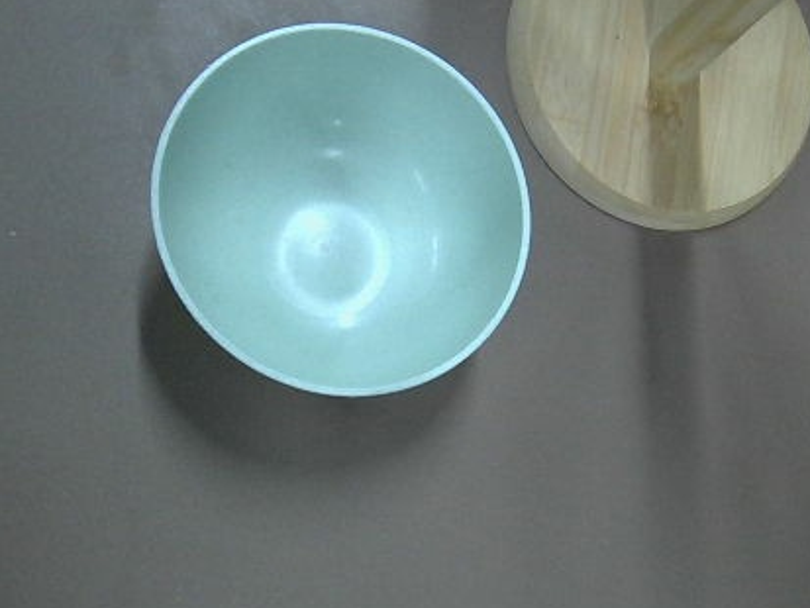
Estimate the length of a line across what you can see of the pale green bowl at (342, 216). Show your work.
Physical size ≈ 13.2 cm
Opposite edges: (203, 72), (477, 345)
Size in the image = √((477 - 203)² + (345 - 72)²) = 387 px
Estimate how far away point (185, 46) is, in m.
0.366
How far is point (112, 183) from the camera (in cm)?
35.4
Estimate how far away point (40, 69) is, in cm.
35.2
